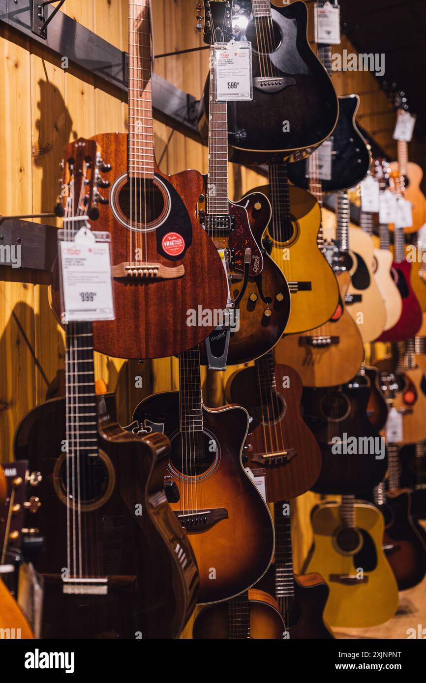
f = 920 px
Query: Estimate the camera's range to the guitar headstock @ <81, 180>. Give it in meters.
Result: About 1.923 meters.
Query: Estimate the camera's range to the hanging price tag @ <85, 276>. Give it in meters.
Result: About 1.909 meters.
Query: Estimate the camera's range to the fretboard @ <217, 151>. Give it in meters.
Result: About 2.250 meters.
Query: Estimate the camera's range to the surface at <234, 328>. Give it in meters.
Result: About 2.244 meters.
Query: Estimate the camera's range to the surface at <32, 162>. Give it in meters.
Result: About 2.085 meters.
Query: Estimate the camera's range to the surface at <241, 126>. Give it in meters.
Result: About 2.327 meters.
